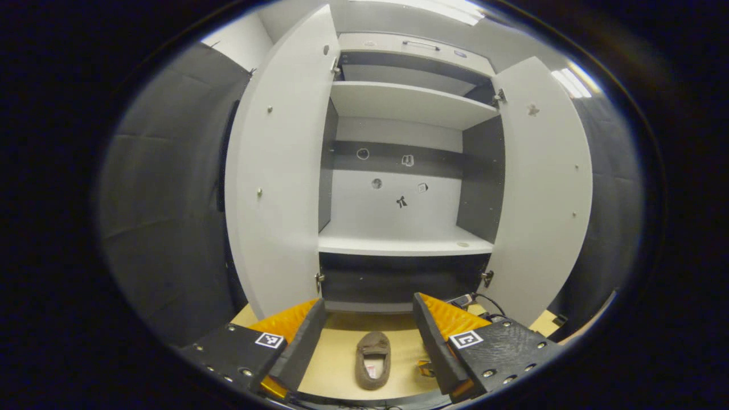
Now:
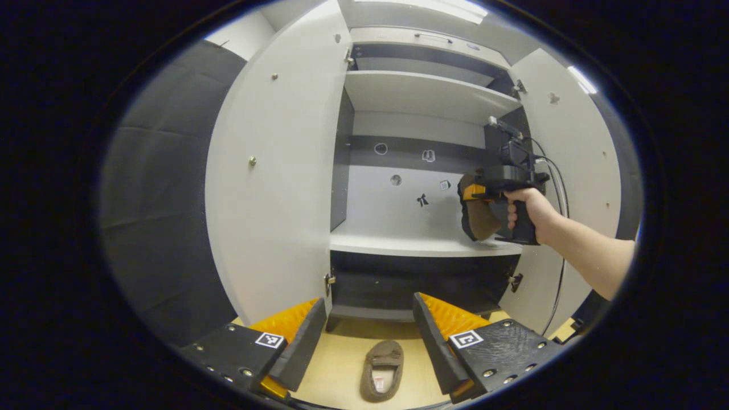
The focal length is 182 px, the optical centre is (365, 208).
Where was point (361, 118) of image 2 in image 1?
[344, 123]
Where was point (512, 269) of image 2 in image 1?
[484, 266]
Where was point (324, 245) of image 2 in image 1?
[314, 248]
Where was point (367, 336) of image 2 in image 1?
[355, 328]
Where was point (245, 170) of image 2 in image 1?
[255, 200]
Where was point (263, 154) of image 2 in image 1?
[266, 181]
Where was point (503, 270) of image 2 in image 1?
[476, 267]
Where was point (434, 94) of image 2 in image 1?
[415, 103]
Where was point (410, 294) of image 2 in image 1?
[392, 288]
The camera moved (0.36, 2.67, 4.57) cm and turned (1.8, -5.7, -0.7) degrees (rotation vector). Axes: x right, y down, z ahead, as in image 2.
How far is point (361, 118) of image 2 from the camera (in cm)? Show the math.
Match in image 1: (344, 123)
Lens distortion: too large to triangulate
Depth by eye: about 55.0 cm
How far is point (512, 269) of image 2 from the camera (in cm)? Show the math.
Match in image 1: (484, 266)
Lens distortion: too large to triangulate
Depth by eye: about 35.0 cm
